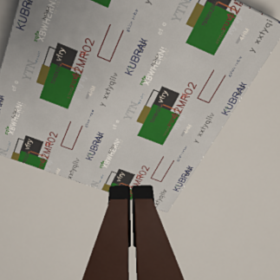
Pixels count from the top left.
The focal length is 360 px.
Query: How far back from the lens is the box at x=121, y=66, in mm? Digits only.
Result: 262
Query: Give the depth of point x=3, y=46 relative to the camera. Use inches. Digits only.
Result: 10.9
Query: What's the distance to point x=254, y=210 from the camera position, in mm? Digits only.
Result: 371
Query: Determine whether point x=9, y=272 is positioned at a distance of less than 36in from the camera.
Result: Yes
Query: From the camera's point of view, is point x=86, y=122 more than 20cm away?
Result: Yes
